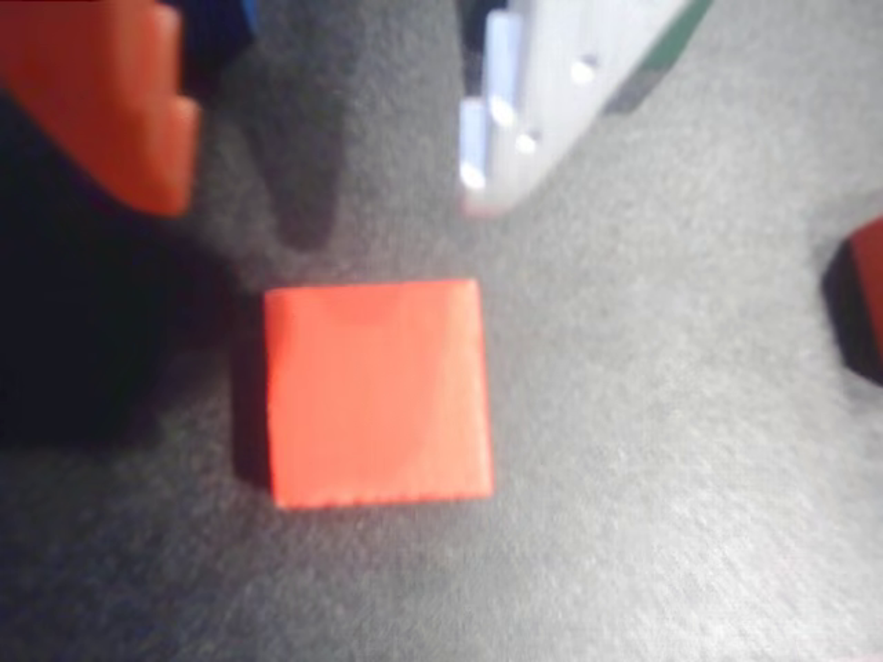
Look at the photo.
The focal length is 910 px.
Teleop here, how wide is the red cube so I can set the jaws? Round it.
about 3cm
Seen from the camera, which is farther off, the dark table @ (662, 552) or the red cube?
the dark table
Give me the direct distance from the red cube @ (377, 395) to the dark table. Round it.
about 6cm
